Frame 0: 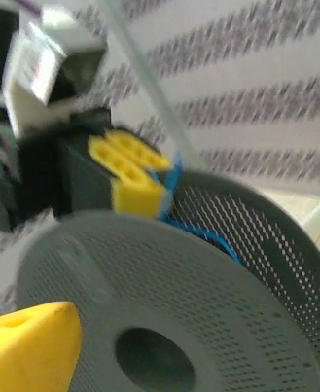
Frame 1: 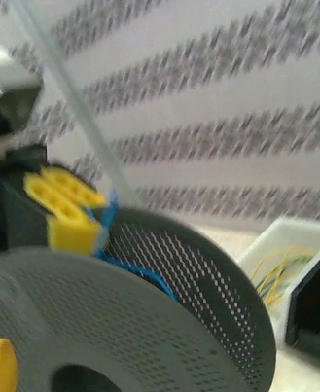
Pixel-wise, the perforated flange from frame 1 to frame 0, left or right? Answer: right
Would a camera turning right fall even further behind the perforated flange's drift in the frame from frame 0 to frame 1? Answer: yes
